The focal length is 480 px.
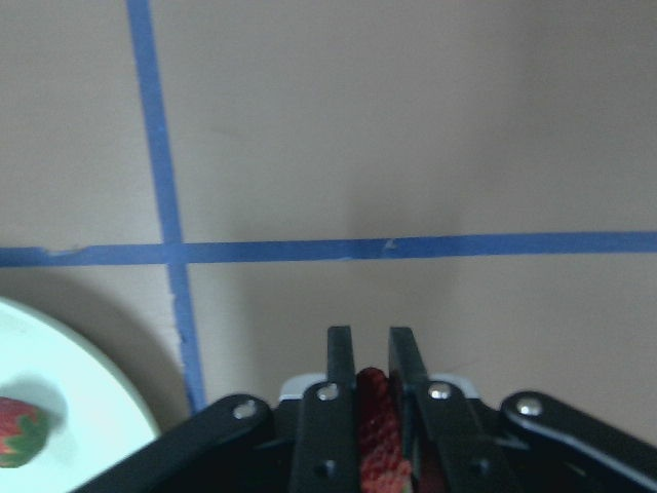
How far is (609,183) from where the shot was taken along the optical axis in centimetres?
20.6

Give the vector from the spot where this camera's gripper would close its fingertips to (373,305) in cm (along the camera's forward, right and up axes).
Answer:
(6.6, 0.6, 1.0)

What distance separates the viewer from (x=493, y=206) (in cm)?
21.1

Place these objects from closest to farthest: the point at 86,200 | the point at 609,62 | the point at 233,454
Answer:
the point at 233,454 → the point at 609,62 → the point at 86,200

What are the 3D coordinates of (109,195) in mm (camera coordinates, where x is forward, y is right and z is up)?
(218, -104, 22)

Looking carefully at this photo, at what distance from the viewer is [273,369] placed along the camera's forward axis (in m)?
0.24

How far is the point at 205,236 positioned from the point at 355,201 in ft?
0.23

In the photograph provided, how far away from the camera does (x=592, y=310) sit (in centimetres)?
22.0

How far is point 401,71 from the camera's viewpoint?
19.9cm

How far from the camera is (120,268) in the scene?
0.743 ft

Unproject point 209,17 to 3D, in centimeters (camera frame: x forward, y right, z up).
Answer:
(19.7, -5.2, 9.3)

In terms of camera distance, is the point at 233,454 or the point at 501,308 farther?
the point at 501,308

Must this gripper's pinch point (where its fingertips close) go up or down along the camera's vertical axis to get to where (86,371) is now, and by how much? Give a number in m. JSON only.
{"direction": "down", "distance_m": 0.022}

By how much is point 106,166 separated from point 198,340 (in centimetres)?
9.1

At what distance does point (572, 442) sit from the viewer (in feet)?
0.32

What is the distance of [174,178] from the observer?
21.5 cm

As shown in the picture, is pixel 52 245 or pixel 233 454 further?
pixel 52 245

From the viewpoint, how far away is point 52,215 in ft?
0.73

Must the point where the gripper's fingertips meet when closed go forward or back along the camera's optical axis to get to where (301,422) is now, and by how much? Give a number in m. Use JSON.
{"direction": "back", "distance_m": 0.061}

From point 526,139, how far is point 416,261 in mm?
70

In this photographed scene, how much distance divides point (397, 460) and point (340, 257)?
4.19 inches

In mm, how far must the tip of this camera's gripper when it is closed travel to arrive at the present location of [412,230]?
75

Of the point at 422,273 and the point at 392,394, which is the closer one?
the point at 392,394

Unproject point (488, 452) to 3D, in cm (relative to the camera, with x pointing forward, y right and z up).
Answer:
(8.4, 2.7, -3.6)

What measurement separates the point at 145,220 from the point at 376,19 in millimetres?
134

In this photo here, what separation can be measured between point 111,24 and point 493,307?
0.680 ft

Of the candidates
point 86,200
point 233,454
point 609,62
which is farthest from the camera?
point 86,200
